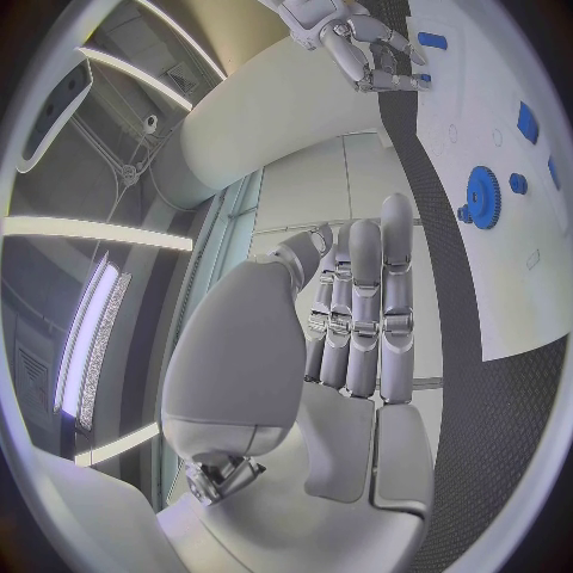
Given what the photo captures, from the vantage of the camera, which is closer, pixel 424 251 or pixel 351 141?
pixel 424 251

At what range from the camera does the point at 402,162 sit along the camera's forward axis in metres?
0.38

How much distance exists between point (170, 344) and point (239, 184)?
1.94 m

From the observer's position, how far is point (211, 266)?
5.855 feet

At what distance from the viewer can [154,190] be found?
1.28 metres

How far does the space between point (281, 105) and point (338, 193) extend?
0.66 metres

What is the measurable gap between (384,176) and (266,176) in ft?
3.96

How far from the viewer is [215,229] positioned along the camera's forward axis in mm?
1872

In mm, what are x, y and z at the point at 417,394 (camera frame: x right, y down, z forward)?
(574, 382, 537)

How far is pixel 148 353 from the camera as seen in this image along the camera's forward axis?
1.19 meters

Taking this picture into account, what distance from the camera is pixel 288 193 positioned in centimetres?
137.5

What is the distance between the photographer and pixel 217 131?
3.279ft

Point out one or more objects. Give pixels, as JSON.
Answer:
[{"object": "knob", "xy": [484, 195]}]

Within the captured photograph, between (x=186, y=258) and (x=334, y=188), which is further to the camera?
(x=186, y=258)

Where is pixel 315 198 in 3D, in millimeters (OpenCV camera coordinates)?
(209, -569, 1207)

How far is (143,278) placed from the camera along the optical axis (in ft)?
4.18

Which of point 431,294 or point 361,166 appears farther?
point 361,166

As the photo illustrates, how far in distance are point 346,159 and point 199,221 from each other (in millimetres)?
1661
